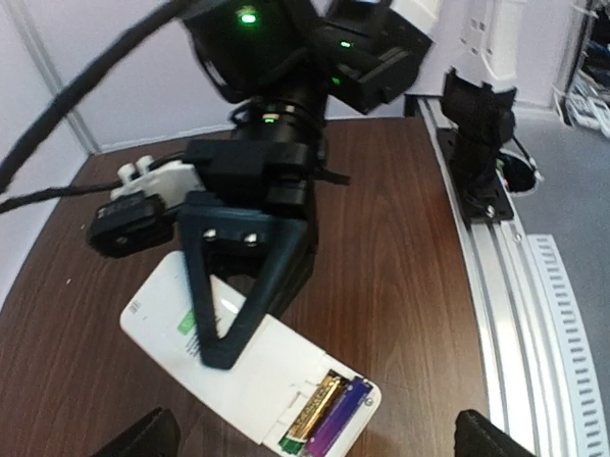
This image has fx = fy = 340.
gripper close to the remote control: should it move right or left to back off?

right

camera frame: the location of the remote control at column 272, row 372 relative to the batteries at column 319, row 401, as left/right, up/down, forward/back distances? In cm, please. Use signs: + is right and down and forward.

(-2.2, -1.3, +0.5)

